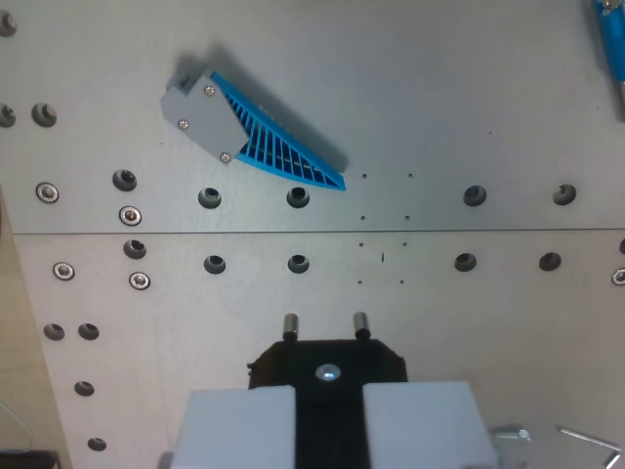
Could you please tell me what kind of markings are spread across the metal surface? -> Round holes, some with bolts
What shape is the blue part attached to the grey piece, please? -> It is a long, tapering wedge that narrows to a tip.
What's the distance from my viewpoint to the blue ribbed wedge located at (256, 130)? -> The range from the camera to the blue ribbed wedge located at (256, 130) is 427 mm.
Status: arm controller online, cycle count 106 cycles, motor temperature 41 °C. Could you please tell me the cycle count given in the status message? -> The cycle count is 106 cycles.
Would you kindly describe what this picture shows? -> A gripper is held over a metal surface dotted with holes and bolts, with a blue and grey finger-like part lying on it and a few other items near the edges.
Depth reading at the smooth grey metal plate located at (469, 117)? -> The depth of the smooth grey metal plate located at (469, 117) is 445 mm.
